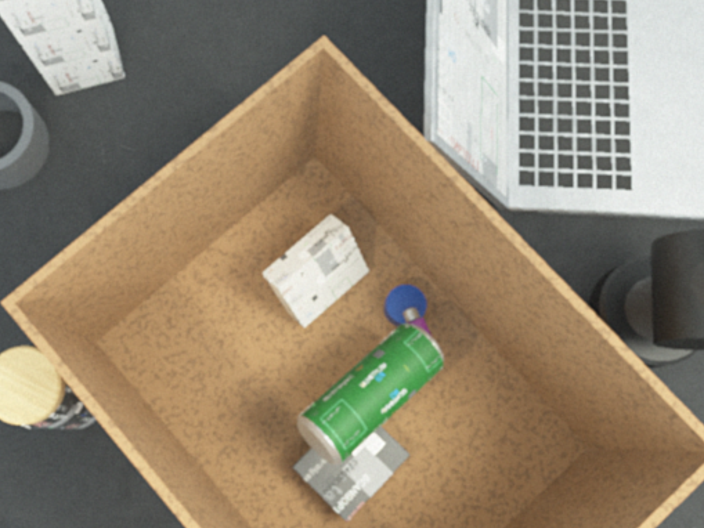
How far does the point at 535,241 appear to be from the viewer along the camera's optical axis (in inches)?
30.21

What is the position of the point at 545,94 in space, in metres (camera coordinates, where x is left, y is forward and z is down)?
(-0.194, 0.789, -0.170)

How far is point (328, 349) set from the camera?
724mm

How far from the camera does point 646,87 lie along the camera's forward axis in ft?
2.625

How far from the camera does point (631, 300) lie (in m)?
0.711

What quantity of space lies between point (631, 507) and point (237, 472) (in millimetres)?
342

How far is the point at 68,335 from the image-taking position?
0.594m

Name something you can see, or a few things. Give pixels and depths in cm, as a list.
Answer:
- can [371, 393]: 61.9 cm
- laptop [569, 64]: 80.0 cm
- cap [403, 302]: 71.7 cm

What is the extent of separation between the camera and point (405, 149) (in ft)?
1.863

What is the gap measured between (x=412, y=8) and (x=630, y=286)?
0.361 metres

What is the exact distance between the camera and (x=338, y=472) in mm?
670

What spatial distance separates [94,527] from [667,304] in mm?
538

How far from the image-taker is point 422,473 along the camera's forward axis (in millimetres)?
704

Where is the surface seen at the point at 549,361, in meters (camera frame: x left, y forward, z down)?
(-0.164, 0.641, 0.082)
